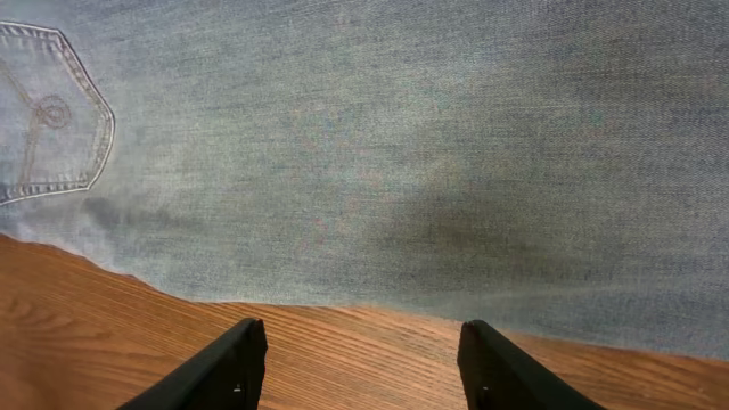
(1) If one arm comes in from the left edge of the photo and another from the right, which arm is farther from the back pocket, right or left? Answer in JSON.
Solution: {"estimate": "right"}
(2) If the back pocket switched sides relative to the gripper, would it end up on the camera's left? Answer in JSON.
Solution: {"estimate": "no"}
